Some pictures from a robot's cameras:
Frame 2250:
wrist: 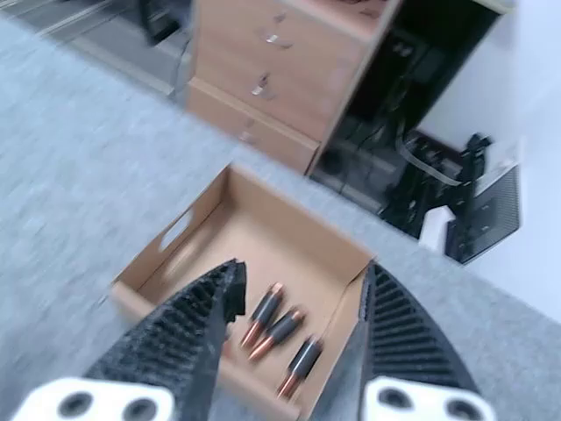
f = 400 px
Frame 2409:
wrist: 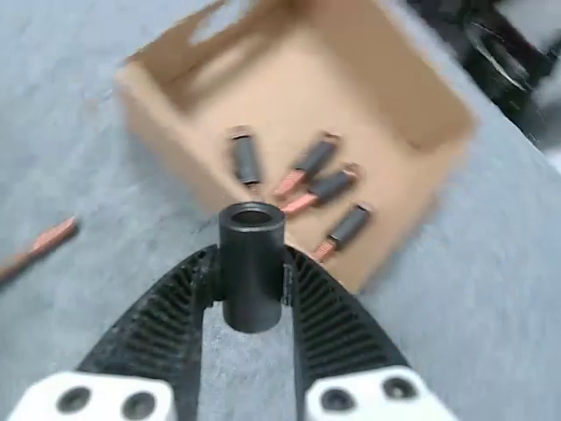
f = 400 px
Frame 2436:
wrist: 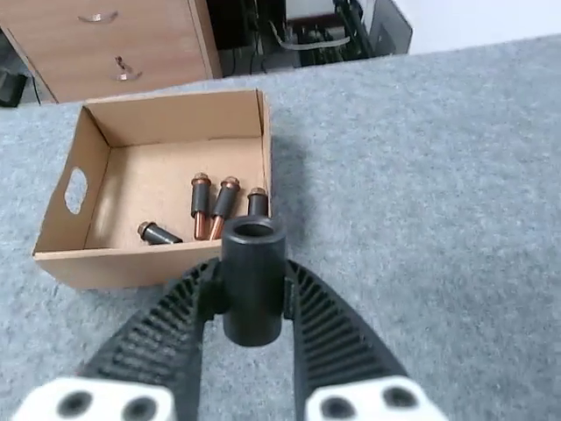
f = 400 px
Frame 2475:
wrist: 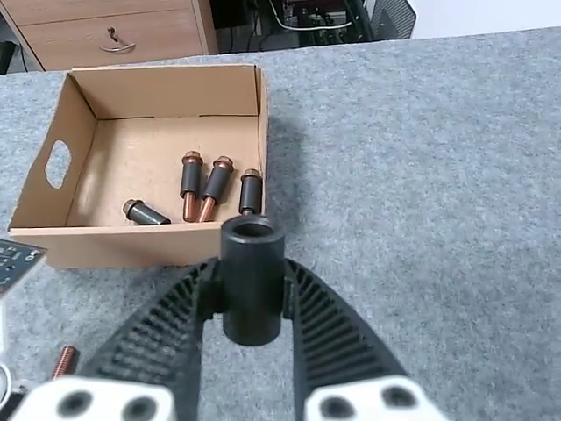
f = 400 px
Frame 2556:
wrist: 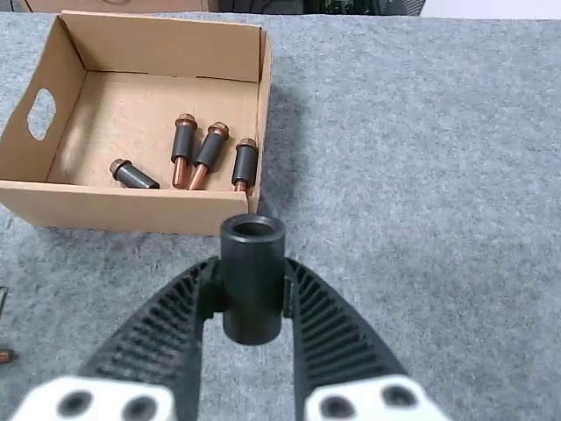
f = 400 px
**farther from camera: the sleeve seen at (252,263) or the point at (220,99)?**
point at (220,99)

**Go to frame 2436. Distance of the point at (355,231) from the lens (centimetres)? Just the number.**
37

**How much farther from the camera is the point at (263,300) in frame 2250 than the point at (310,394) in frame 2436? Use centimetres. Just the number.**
32

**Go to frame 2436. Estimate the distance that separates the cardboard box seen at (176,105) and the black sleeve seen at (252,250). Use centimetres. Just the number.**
34

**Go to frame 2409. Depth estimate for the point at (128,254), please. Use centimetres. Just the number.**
27

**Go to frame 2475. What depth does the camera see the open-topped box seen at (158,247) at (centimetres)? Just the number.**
32

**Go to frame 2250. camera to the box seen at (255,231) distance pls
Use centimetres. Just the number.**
46

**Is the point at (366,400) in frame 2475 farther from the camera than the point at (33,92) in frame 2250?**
no

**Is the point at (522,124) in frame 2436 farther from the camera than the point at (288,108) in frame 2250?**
no

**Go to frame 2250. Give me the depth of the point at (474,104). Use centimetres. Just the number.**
132

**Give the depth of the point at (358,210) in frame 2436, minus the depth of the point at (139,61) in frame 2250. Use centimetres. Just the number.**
-115

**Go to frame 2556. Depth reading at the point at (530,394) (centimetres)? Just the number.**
28

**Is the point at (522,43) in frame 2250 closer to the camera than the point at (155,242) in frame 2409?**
no

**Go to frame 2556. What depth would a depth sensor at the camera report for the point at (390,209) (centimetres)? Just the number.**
34

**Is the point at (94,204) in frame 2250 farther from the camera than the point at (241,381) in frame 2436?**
yes

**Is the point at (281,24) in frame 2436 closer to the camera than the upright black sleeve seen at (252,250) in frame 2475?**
no

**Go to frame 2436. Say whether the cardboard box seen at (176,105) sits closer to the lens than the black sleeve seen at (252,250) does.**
no

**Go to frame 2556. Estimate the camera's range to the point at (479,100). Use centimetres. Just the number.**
39

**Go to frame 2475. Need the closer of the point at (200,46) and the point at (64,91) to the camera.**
point at (64,91)

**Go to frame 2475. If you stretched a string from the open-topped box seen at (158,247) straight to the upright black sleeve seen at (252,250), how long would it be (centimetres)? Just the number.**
22

